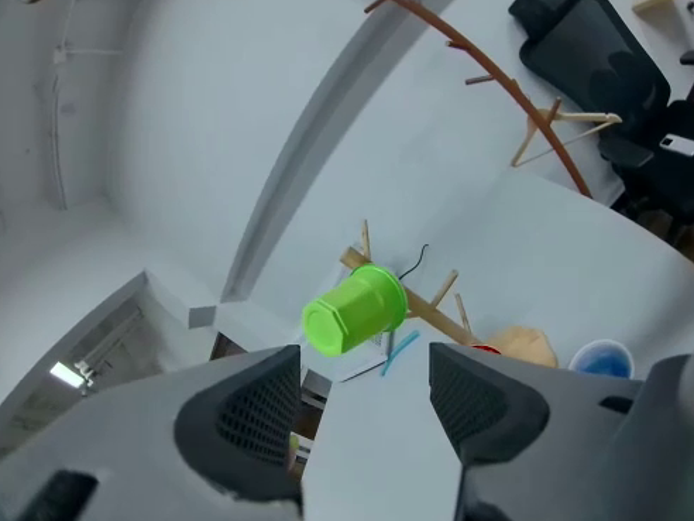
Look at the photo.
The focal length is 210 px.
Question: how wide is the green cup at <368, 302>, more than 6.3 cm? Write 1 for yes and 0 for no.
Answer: 0

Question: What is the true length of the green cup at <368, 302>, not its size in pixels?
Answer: 9.1 cm

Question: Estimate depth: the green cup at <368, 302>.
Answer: 16.4 cm

